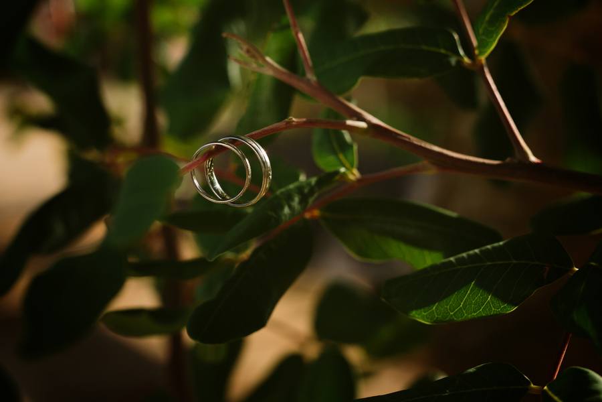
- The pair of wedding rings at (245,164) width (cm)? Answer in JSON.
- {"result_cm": 2.4}
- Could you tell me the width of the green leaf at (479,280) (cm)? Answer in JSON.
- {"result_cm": 2.1}
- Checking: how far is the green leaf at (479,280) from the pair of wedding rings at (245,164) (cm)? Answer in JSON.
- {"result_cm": 8.3}
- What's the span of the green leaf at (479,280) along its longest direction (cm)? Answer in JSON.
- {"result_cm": 5.8}
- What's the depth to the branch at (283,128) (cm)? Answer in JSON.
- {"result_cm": 27.3}
